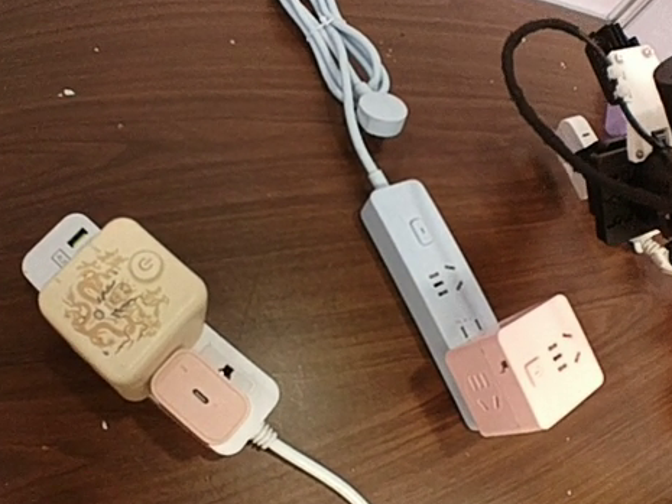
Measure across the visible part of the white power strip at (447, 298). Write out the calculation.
Real span ≈ 4.9 cm
Edge pixels: (413, 316), (477, 283)
Span in pixels = sqrt((477 - 413)^2 + (316 - 283)^2) = 72 px
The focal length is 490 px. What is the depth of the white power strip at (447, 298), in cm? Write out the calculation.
Distance = focal length * real span / span in pixels = 490 * 4.9 / 72 = 33.3 cm
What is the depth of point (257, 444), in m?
0.256
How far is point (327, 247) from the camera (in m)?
0.322
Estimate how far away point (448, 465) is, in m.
0.297
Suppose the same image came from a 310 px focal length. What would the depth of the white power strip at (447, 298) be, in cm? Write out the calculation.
Distance = focal length * real span / span in pixels = 310 * 4.9 / 72 = 21.1 cm
